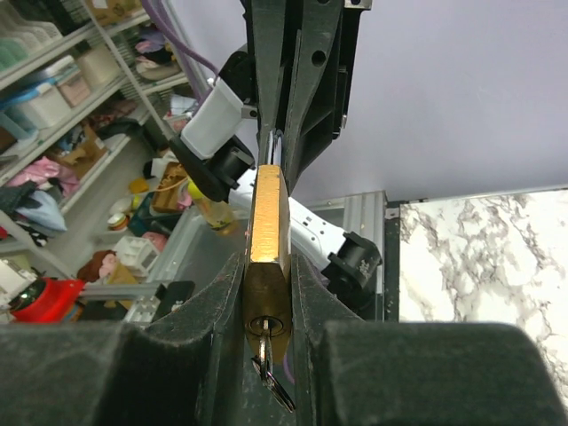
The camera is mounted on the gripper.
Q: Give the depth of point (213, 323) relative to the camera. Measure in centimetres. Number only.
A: 7.6
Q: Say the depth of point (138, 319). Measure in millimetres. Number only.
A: 791
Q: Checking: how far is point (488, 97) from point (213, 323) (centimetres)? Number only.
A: 70.0
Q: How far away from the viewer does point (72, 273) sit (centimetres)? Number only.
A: 196.6
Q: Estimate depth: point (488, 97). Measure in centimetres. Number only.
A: 61.7
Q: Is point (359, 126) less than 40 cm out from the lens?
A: Nope
